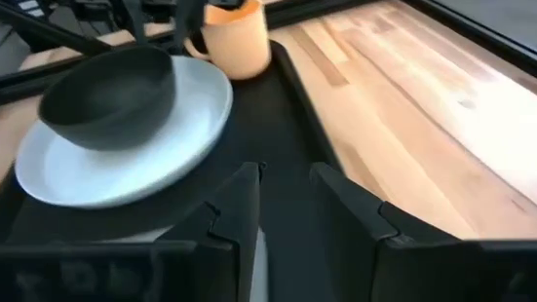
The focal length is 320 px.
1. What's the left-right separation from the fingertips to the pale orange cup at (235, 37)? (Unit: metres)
0.041 m to the left
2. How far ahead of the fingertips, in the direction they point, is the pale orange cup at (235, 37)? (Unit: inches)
approx. 12.3 in
